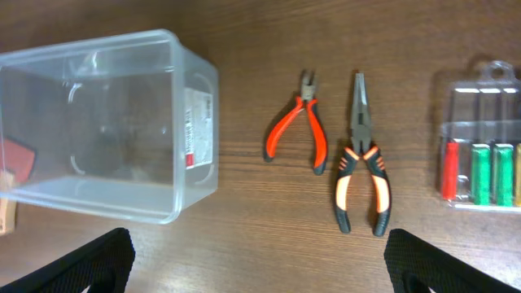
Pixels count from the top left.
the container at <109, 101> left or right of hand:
left
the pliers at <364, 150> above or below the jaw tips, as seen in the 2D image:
above
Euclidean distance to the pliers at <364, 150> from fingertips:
20.7 centimetres
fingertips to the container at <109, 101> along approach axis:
32.3 centimetres
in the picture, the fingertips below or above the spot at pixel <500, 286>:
above
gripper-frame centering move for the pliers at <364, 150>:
10.7 centimetres right / 4.4 centimetres down
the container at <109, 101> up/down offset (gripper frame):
3.5 centimetres down
